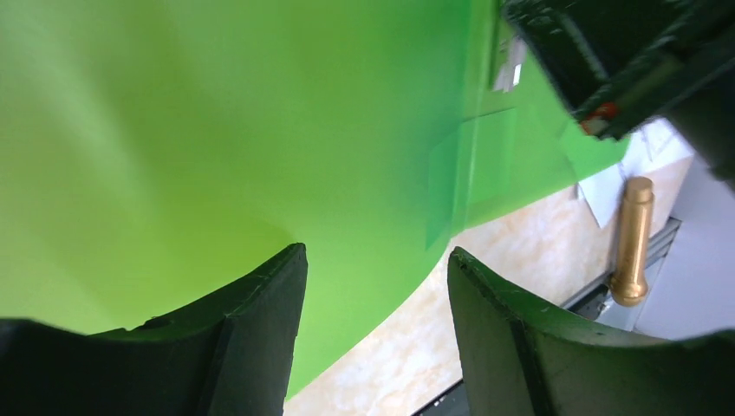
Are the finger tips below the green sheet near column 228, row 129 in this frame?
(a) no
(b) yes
b

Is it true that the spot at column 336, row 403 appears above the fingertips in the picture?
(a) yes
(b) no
b

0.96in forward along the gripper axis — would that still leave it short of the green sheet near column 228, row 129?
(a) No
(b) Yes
b

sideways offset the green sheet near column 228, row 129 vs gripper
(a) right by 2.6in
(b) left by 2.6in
b

